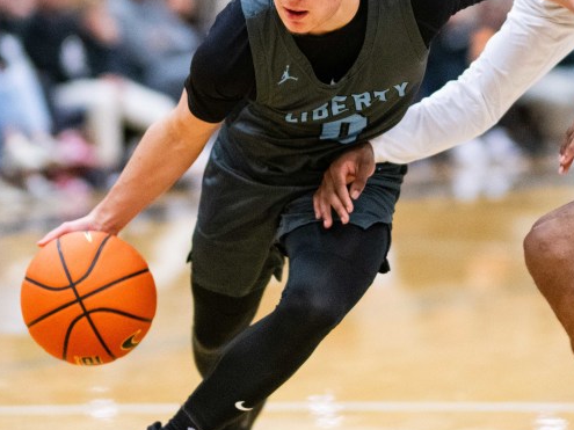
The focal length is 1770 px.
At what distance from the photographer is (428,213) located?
13.2 metres

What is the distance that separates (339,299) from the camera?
13.4 ft

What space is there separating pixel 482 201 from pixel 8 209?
3878 mm

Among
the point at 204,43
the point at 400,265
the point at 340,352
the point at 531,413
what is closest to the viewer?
the point at 204,43

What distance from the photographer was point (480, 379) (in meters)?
6.64

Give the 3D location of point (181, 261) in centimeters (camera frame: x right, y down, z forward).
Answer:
(-59, 26, 998)

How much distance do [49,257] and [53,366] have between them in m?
2.65

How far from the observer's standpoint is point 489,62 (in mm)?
4430

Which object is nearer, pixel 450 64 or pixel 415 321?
pixel 415 321

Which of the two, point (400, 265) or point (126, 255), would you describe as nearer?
point (126, 255)

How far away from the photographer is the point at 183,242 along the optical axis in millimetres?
10995

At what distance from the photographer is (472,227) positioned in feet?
40.0

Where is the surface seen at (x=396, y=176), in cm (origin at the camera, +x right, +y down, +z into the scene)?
(28, -10, 452)

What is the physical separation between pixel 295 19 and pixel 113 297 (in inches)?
35.1

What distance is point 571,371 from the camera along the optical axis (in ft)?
22.3

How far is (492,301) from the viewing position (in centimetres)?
875

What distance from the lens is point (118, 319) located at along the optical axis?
4.36 meters

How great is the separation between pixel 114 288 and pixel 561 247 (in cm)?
117

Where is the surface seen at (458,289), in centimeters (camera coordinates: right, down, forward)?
(89, 39, 920)

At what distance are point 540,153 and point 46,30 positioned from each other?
21.5 ft

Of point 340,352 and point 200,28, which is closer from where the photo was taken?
point 340,352

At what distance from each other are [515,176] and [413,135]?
12642 mm

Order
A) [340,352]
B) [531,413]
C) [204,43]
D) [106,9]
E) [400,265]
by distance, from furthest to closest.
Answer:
[106,9]
[400,265]
[340,352]
[531,413]
[204,43]
